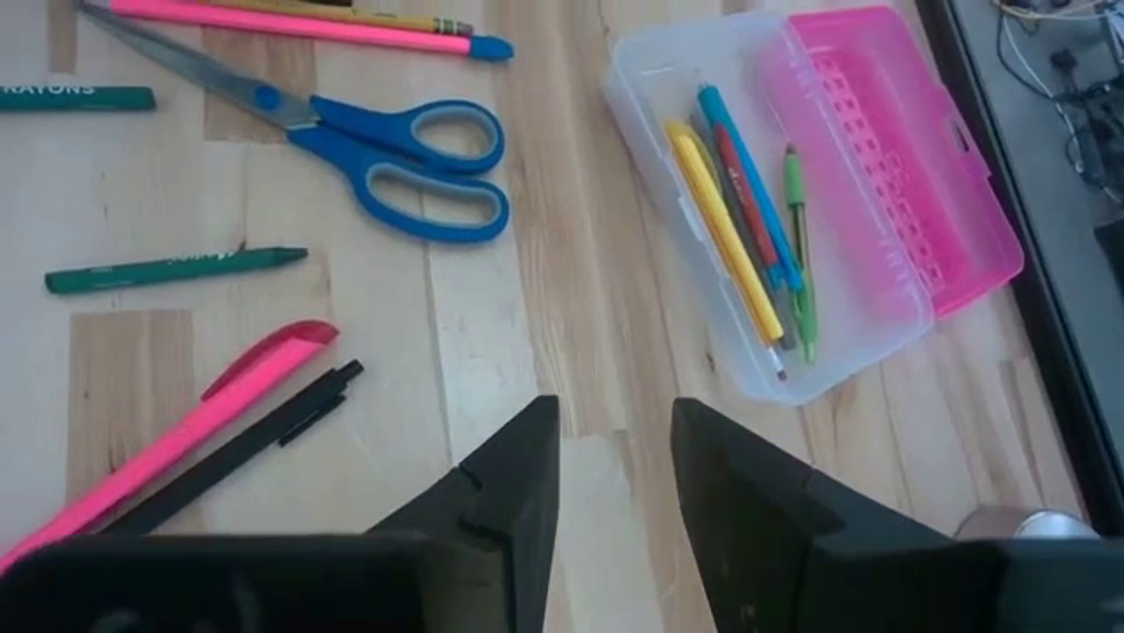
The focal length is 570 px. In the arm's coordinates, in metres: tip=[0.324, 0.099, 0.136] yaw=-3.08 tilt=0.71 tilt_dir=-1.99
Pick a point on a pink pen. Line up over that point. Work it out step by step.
Pink pen: at (178, 431)
Going straight down, the gripper lands at: (454, 447)
Offset right in the image ≈ -0.104 m
Offset up in the image ≈ 0.003 m
Image right, in the arm's axes = (cos(yaw), sin(yaw)) = (cos(-3.08), sin(-3.08)) = (-0.998, -0.062)
Image up, in the arm's axes = (-sin(yaw), cos(yaw)) = (0.062, -0.998)
Move = offset right × image right + offset up × image up = -0.104 × (-0.998, -0.062) + 0.003 × (0.062, -0.998) = (0.104, 0.003) m
Goal = tip + move = (0.324, 0.099) + (0.104, 0.003) = (0.428, 0.102) m
Length of the move = √(0.104² + 0.003²) = 0.104 m
Lined up before moving (within 0.02 m)? 0.104 ≥ 0.02, so no
